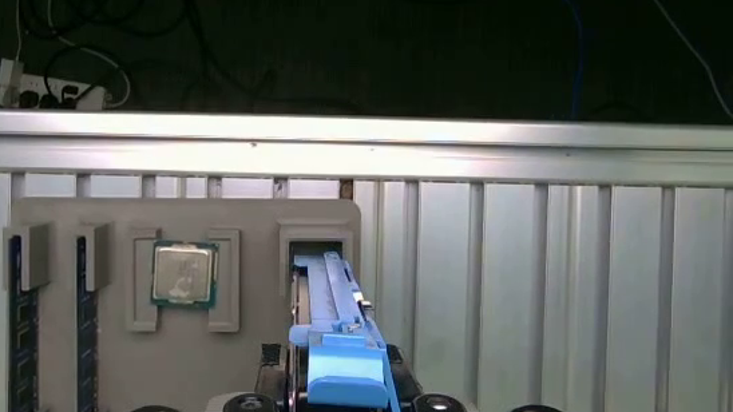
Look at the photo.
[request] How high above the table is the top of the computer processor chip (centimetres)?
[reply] 2.0cm
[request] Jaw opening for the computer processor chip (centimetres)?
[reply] 3.6cm
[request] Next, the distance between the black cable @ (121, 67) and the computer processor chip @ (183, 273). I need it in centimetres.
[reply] 93.9cm
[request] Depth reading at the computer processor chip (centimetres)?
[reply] 30.0cm
